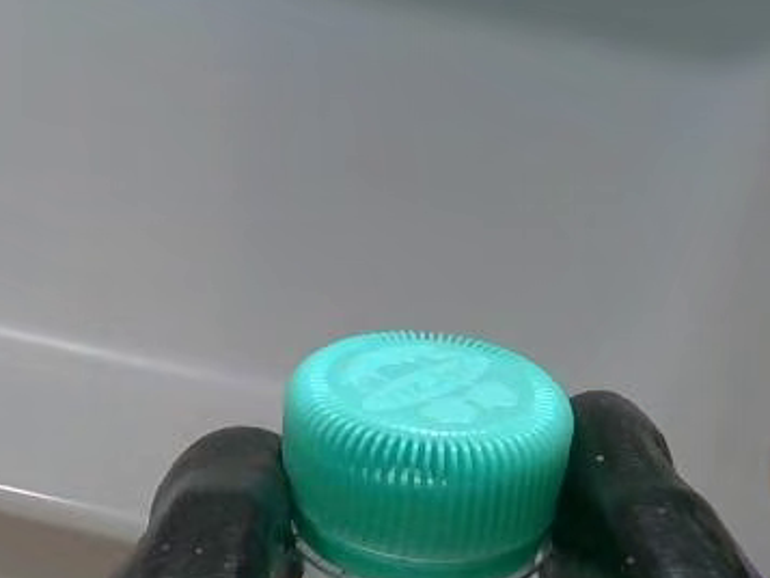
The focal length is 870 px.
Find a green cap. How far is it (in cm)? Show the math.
Location: (423, 438)
Endpoints: (283, 452), (562, 478)
Size in the image = sqrt((562 - 283)^2 + (478 - 452)^2) = 280 px
True size: about 2.8 cm
Distance = focal length * true size / size in the image = 870 * 2.8 / 280 = 8.7 cm
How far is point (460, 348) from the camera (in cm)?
9.9
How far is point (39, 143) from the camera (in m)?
0.225
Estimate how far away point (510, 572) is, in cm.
8.7
